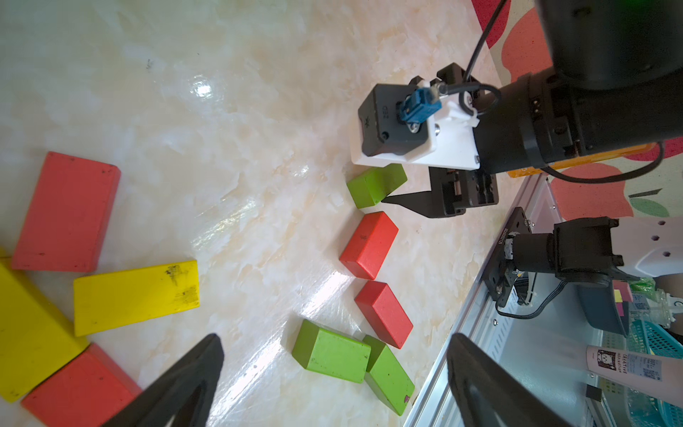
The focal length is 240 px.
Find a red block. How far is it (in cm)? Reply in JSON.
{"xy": [69, 209], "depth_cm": 13.4}
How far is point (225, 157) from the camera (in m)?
0.195
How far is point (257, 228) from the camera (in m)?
0.202
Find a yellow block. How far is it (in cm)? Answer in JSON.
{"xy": [122, 298], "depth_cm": 14.1}
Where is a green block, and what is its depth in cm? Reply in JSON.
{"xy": [326, 352], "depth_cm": 19.4}
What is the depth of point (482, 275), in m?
0.392
